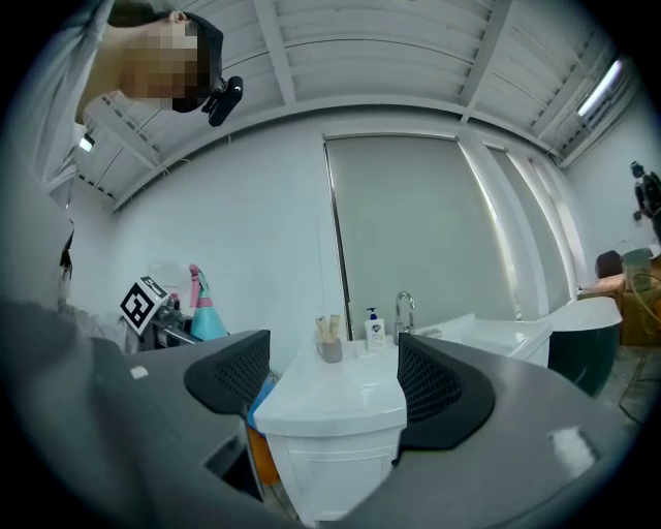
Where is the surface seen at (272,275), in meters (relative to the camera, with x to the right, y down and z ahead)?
(-0.335, 0.084, 0.851)

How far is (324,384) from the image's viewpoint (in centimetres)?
42.9

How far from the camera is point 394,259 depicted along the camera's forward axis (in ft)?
3.213

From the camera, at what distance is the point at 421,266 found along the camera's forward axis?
3.137ft

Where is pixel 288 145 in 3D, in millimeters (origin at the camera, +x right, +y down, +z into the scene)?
(-360, -979, 1122)

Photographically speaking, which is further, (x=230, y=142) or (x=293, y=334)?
(x=230, y=142)

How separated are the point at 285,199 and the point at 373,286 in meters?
0.799

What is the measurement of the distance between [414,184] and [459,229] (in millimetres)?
507

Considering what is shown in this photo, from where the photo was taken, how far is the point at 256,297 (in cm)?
82.6

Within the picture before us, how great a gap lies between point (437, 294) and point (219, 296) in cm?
140.1

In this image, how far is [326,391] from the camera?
0.387 metres

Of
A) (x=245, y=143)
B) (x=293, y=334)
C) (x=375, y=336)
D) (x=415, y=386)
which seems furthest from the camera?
(x=245, y=143)

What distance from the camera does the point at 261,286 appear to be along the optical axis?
33.03 inches

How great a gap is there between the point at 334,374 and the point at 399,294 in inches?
17.33

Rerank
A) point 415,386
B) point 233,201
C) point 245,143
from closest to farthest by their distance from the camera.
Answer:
point 415,386 → point 233,201 → point 245,143

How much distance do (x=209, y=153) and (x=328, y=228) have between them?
1.683 metres

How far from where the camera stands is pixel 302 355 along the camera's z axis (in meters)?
0.671

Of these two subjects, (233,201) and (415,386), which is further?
(233,201)

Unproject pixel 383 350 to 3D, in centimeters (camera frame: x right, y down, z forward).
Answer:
(24.1, 41.4, 63.8)

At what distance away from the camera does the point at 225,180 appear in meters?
1.085

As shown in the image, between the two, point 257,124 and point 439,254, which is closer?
point 439,254

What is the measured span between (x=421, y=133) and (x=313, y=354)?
2160mm

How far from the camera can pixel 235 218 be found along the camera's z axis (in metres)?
0.972
